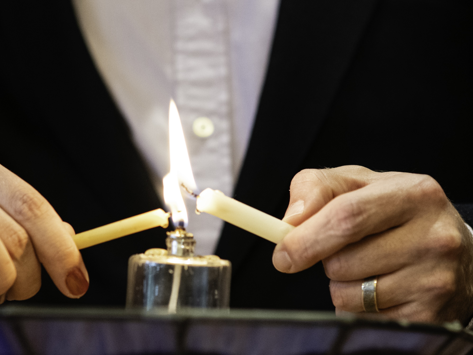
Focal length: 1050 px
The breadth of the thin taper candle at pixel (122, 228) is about 0.8 cm.
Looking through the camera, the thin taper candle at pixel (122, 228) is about 51.2 cm away.
